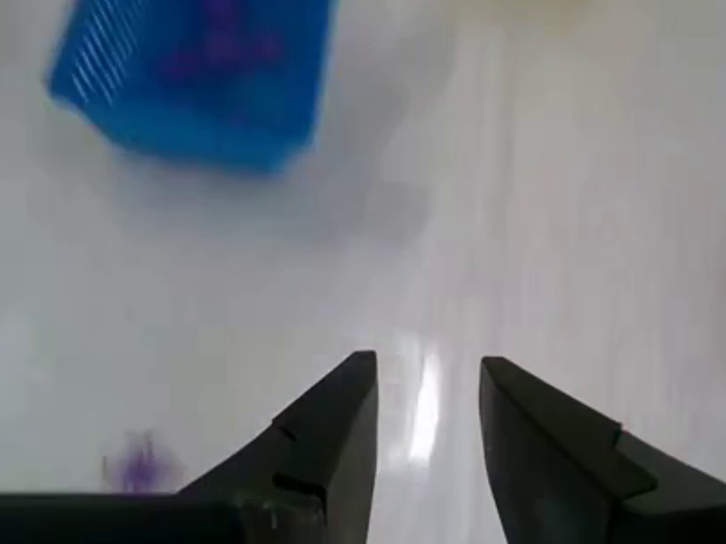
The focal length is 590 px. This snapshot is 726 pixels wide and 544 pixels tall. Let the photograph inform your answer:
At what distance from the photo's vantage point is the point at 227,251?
0.296m

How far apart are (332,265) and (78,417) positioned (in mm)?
135

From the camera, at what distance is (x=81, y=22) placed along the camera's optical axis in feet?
0.859

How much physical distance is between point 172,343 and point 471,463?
15.3 cm

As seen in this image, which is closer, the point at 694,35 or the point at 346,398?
the point at 346,398

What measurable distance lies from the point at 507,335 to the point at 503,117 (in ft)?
0.457

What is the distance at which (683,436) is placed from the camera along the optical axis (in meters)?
0.309

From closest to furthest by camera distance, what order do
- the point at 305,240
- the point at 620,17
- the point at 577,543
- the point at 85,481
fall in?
the point at 577,543 < the point at 85,481 < the point at 305,240 < the point at 620,17

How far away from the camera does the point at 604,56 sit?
0.393 metres

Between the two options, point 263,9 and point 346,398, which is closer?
point 346,398

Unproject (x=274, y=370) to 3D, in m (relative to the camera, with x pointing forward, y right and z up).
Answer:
(0.278, -0.042, -0.047)

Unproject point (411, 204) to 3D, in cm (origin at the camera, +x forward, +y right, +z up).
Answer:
(32.5, 2.7, 3.8)

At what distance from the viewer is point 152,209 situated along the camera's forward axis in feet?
0.970

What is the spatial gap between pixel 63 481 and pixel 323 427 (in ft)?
0.717

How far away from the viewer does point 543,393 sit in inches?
3.35

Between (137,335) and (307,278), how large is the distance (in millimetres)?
84

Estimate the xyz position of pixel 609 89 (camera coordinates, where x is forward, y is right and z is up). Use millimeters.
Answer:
(384, 165, 122)

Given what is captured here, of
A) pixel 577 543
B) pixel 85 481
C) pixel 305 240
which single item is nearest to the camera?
pixel 577 543

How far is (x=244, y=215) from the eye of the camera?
11.96 inches

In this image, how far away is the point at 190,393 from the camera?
10.48 inches

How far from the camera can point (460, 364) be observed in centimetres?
29.8

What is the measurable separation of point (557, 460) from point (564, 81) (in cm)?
36.0

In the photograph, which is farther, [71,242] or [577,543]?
[71,242]
